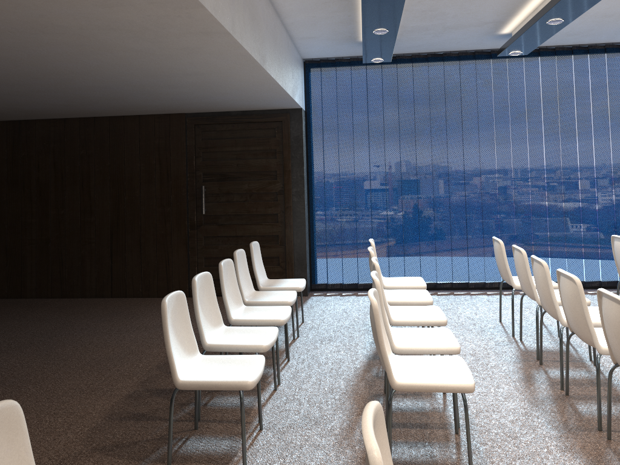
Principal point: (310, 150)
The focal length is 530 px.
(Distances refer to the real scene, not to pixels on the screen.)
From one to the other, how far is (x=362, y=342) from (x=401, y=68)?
3684mm

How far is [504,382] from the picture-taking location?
3914 mm

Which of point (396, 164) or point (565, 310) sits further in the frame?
point (396, 164)

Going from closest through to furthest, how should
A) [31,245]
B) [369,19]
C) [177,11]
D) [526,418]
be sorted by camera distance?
[177,11]
[526,418]
[369,19]
[31,245]

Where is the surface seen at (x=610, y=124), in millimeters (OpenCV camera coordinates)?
(3844, -334, 6785)

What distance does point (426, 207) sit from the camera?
700 centimetres

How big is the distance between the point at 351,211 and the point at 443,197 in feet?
4.02

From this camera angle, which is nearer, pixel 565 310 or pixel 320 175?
pixel 565 310

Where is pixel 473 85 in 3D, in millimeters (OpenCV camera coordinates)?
(2158, -858, 7017)

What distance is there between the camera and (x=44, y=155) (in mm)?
7329

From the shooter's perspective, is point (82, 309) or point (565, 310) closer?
point (565, 310)

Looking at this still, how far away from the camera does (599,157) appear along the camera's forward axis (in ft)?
22.3

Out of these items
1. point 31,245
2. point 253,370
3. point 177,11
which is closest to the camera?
point 177,11

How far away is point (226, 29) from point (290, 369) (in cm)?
277

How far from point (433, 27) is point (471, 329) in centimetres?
319

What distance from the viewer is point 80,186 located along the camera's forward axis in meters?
7.26

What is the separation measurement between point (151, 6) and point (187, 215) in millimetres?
4746

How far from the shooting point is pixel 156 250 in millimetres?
7110

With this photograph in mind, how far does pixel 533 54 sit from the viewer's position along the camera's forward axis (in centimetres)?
695

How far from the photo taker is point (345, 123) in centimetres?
716

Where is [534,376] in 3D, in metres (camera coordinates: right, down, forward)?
(1.70, 1.71, 4.02)

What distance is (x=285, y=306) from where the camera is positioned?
449cm

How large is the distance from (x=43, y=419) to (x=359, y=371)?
2.27m
